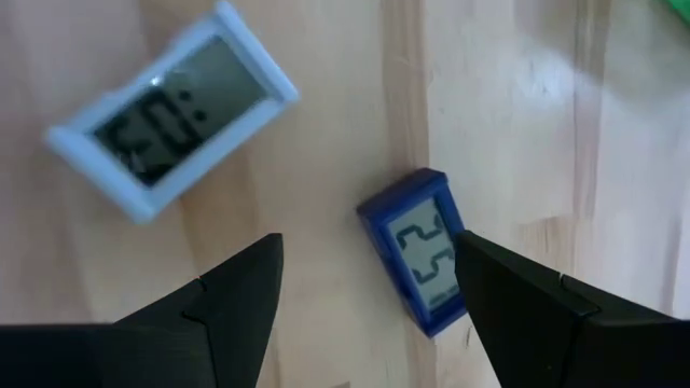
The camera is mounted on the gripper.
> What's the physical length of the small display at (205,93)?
About 5.2 cm, I think.
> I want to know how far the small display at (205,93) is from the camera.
Its depth is about 11.9 cm.
